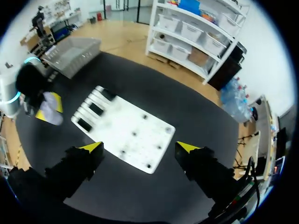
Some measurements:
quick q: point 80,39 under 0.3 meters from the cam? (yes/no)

no

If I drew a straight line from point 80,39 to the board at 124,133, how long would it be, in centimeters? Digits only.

59.8

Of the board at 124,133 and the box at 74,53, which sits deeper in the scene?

box

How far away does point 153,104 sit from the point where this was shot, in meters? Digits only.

0.322

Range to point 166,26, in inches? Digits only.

39.0

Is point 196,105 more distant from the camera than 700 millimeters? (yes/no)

no

